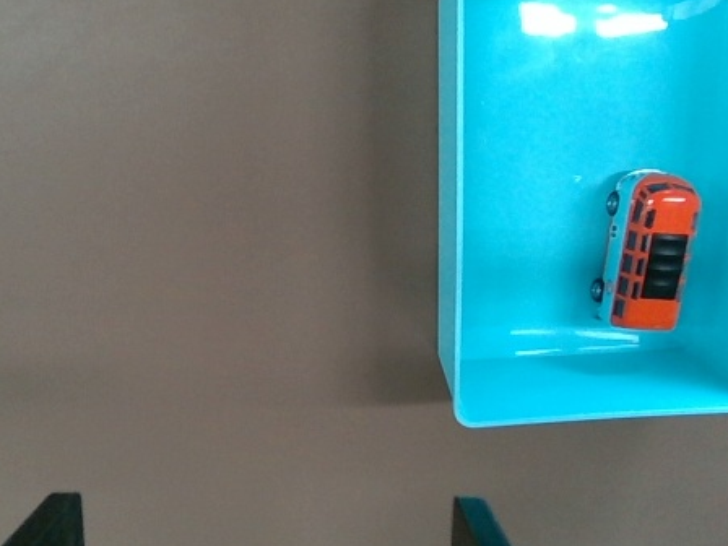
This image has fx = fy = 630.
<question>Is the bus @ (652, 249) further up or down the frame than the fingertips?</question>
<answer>up</answer>
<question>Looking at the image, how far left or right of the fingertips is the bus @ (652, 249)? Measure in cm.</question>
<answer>26.6 to the right</answer>
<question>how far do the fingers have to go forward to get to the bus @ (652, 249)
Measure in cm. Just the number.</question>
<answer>30.7</answer>
